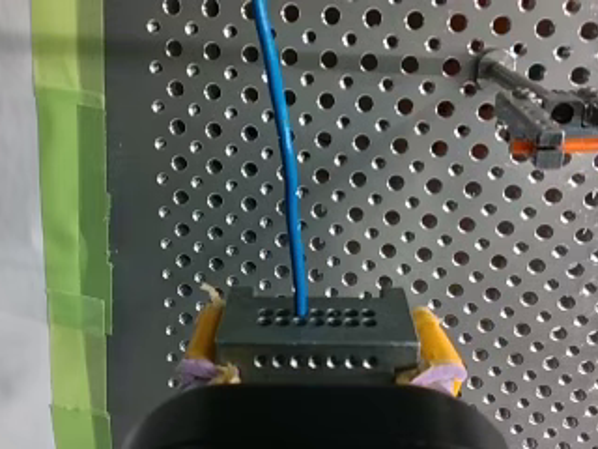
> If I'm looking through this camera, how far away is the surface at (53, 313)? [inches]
14.5 in.
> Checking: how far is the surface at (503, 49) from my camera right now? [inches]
10.6 in.
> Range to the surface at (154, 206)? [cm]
32.9 cm.
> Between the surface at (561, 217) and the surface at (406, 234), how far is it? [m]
0.081 m.
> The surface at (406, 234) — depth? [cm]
31.5 cm.
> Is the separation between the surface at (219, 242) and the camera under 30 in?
Yes.
